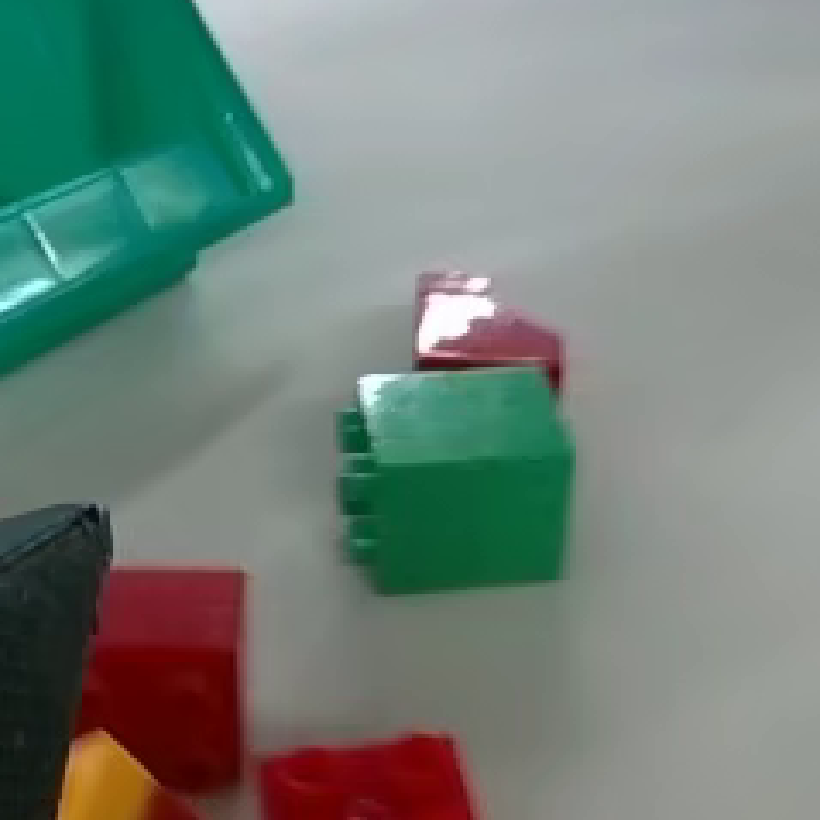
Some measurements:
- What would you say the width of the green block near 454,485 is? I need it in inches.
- 1.8 inches
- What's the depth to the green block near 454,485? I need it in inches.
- 10.3 inches
